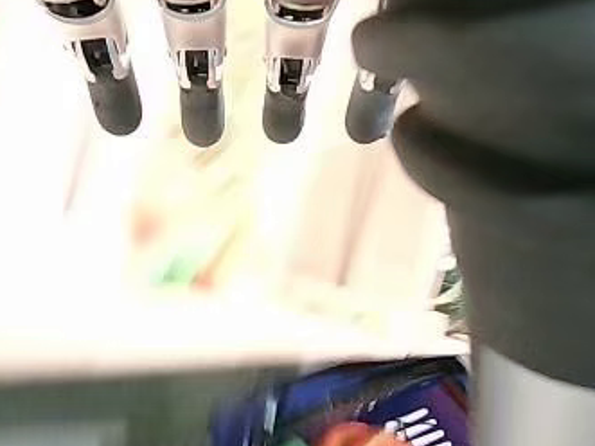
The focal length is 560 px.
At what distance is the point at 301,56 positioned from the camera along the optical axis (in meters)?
0.146

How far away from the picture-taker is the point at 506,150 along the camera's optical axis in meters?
0.065

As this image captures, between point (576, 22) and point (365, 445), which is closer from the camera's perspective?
point (576, 22)

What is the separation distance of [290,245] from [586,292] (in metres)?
0.447

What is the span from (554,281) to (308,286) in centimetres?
40.9

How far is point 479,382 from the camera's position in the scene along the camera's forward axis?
93 mm

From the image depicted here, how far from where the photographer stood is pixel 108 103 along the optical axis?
0.145 metres

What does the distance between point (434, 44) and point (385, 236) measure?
409 mm

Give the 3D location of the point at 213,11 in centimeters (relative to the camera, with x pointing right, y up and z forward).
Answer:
(-2.0, 4.8, 13.2)

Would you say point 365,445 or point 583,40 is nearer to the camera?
point 583,40

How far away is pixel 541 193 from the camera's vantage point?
0.064 meters

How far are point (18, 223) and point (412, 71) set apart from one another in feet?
1.091

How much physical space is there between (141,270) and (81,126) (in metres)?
0.107

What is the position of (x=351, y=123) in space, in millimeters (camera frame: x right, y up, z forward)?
(14, 26, 152)

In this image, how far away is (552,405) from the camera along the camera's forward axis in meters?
0.084

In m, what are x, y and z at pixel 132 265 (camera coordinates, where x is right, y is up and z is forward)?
(-0.119, -0.031, 0.394)

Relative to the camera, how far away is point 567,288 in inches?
2.79

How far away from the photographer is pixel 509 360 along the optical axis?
0.276ft

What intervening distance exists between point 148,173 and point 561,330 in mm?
358

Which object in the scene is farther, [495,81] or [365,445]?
[365,445]

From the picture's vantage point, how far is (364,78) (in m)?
0.139
